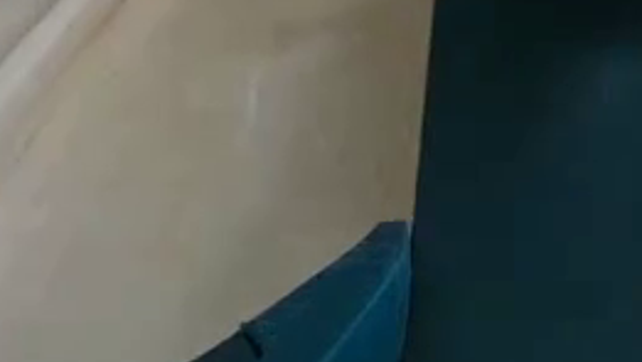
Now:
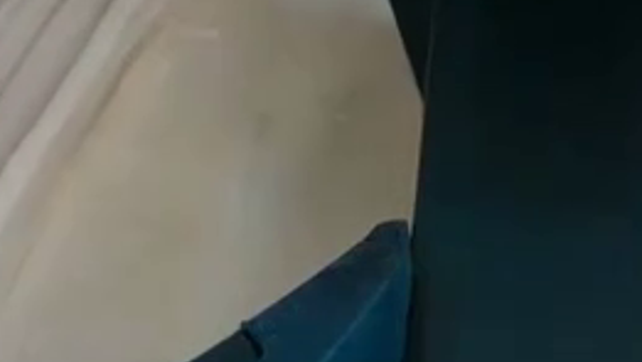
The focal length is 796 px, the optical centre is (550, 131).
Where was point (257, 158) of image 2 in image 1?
[277, 67]
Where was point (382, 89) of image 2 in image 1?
[403, 18]
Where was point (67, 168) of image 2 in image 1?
[81, 56]
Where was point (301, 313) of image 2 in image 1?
on the gripper
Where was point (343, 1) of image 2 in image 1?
out of view
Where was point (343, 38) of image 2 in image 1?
out of view
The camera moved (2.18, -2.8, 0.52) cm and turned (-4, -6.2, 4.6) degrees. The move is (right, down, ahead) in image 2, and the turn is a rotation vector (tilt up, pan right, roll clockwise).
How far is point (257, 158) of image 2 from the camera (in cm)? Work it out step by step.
In image 1: (277, 67)
Lens distortion: small
Corrected for the turn = (277, 67) rotated by (4, 6.2, -4.6) degrees = (362, 32)
Parallax in y = 32 - 158 = -126 px
Pixels from centre = 32 - 131 = -99 px
Depth = (focal length · move down - pixels from centre · move ahead) / parallax = (796 · (-2.8) - (-99) · 0.52) / (-126) = (-2228.8 - (-51.48)) / (-126) = -2177.32 / (-126) = 17.3 cm
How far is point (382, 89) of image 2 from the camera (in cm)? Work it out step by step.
In image 1: (403, 18)
Lens distortion: small
Corrected for the turn = (403, 18) rotated by (4, 6.2, -4.6) degrees = (479, -29)
Parallax in y = -29 - 89 = -118 px
Pixels from centre = -29 - 131 = -160 px
Depth = (focal length · move down - pixels from centre · move ahead) / parallax = (796 · (-2.8) - (-160) · 0.52) / (-118) = (-2228.8 - (-83.2)) / (-118) = -2145.6 / (-118) = 18.2 cm
